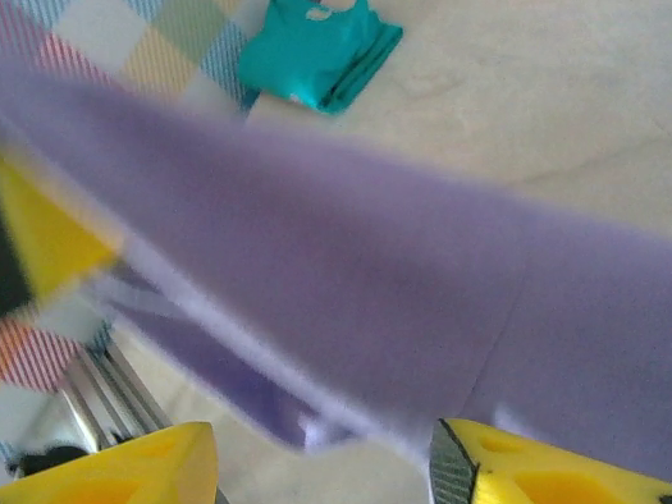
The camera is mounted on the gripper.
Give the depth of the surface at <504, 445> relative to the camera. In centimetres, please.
8 centimetres.
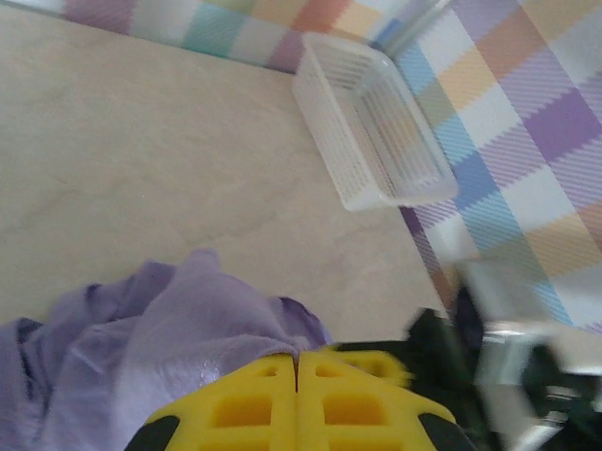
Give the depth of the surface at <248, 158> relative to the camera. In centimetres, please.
60 centimetres.
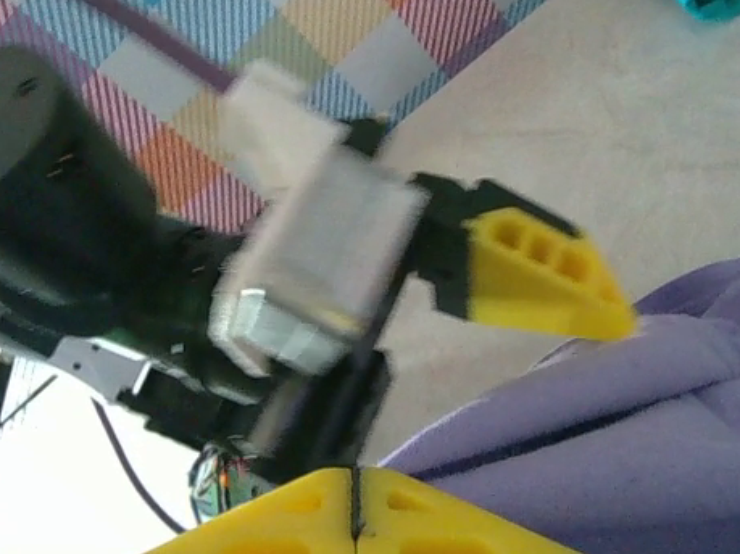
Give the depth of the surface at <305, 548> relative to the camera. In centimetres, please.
7 centimetres.
